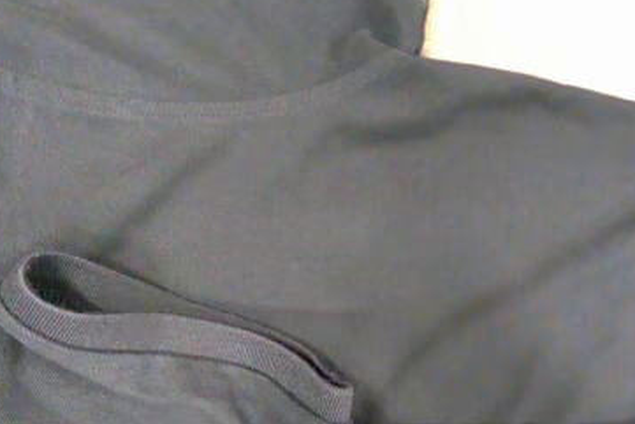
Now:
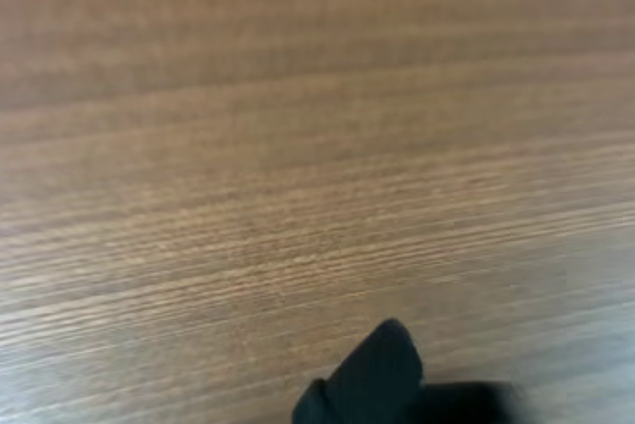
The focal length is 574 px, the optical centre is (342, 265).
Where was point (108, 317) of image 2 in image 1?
out of view
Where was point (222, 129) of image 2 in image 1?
out of view
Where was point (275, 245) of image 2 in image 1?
out of view
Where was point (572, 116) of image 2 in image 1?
out of view
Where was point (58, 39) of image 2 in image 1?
out of view
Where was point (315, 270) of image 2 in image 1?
out of view
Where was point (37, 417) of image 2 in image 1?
out of view
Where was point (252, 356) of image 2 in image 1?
out of view
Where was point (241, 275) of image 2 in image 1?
out of view
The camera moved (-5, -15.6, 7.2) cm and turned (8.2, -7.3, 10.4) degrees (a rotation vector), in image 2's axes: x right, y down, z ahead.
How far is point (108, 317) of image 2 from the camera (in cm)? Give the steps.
In image 1: out of view, so can't triangulate
Depth by eye ≈ 19.4 cm
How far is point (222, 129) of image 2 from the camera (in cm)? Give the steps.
In image 1: out of view, so can't triangulate
Depth by eye ≈ 21.6 cm
